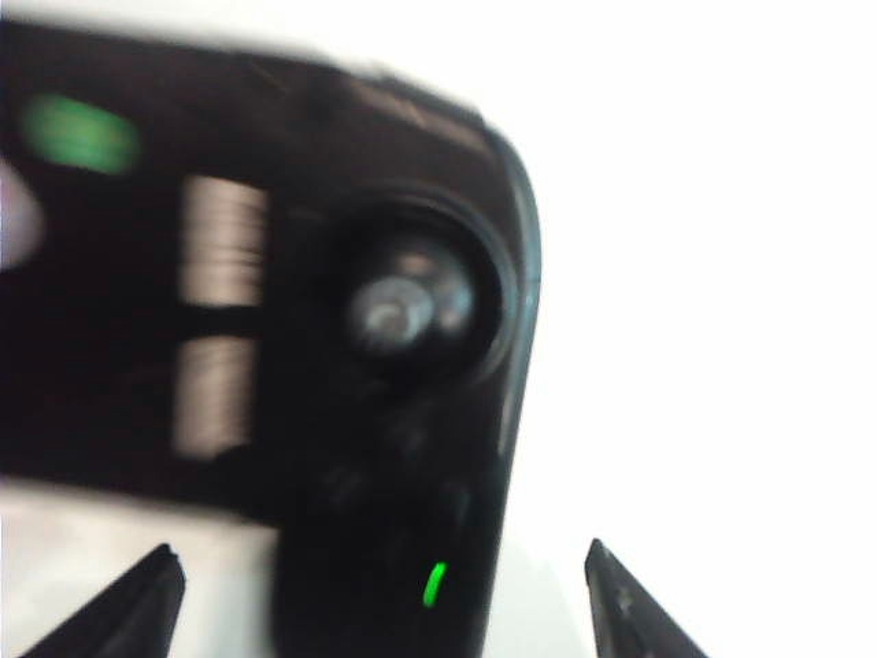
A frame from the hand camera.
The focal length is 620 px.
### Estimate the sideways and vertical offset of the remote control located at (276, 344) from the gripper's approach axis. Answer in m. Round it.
0.02 meters left, 0.03 meters up

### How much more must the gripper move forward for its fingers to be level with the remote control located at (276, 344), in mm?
19 millimeters

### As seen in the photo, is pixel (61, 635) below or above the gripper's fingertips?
below

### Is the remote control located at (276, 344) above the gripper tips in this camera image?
yes

